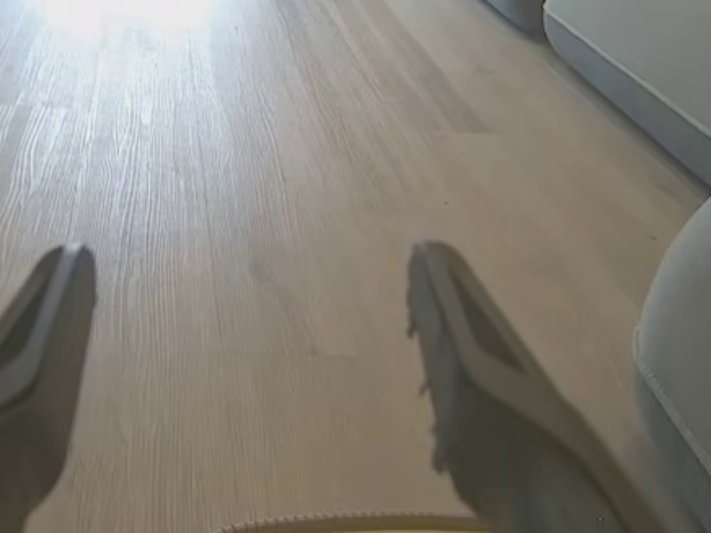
Q: Need the closer of pixel x=139, y=281 and pixel x=67, y=56 to the camera.
A. pixel x=139, y=281 B. pixel x=67, y=56
A: A.
Q: Need the closer of pixel x=196, y=220 and pixel x=387, y=61 to the camera.
A. pixel x=196, y=220 B. pixel x=387, y=61
A: A.
Q: What depth would a depth sensor at the camera report for pixel x=540, y=124?
A. 147 cm B. 90 cm
A: A.
Q: Need depth of pixel x=220, y=93 from the camera.
A. 69 cm B. 136 cm
A: B.
Q: What's the depth of pixel x=610, y=39 in this frame?
A. 84 cm B. 151 cm
A: B.
Q: Distance, pixel x=139, y=281 to pixel x=387, y=61?
A. 89 cm B. 21 cm C. 43 cm
A: A.
Q: how far between pixel x=540, y=124 and pixel x=196, y=220
A. 153 cm B. 680 cm C. 72 cm D. 322 cm
A: C.
Q: I'm wondering how far pixel x=67, y=56 is from pixel x=220, y=93.
A. 55 cm B. 30 cm C. 101 cm
A: B.
